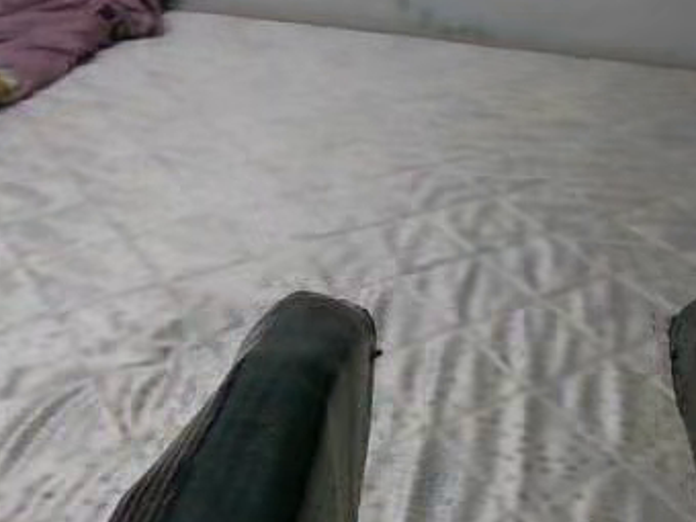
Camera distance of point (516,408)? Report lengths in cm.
65.0 cm
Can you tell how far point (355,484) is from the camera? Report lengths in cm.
9.2 cm
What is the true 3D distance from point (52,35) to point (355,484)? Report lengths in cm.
128.0 cm
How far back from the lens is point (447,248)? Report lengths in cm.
84.6 cm
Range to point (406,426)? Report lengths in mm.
635 mm
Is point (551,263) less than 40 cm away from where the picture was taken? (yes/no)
no
